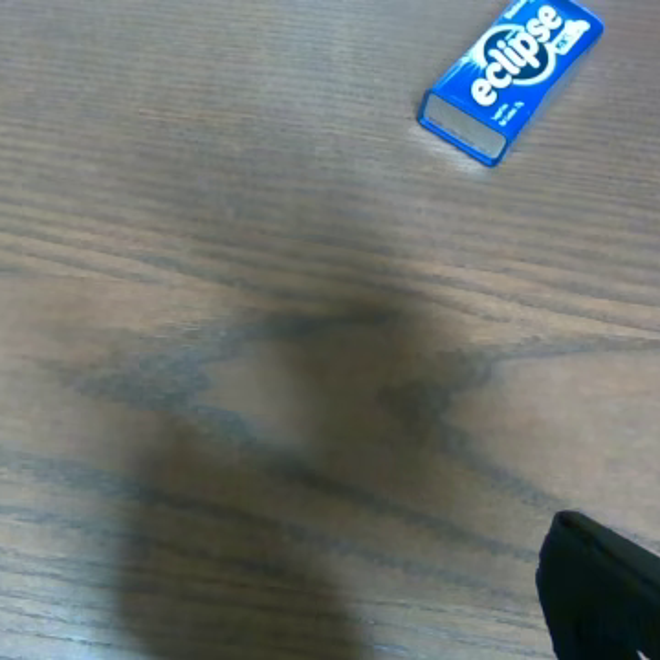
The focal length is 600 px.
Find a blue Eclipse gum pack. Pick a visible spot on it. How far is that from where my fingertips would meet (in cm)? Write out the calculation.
Where the fingertips would meet: at (256, 542), depth ≈ 9.5 cm
Blue Eclipse gum pack: at (479, 107), depth ≈ 22.6 cm
Ahead = object depth - fingertip depth = 22.6 - 9.5 = 13.1 cm
Right of the fingertips ≈ 8.4 cm
Down from the fingertips ≈ -12.0 cm
Distance = sqrt(ahead^2 + right^2 + down^2) = sqrt(13.1^2 + 8.4^2 + (-12.0)^2) = 19.7 cm
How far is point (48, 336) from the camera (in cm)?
21.5
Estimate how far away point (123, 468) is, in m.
0.20
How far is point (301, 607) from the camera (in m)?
0.18
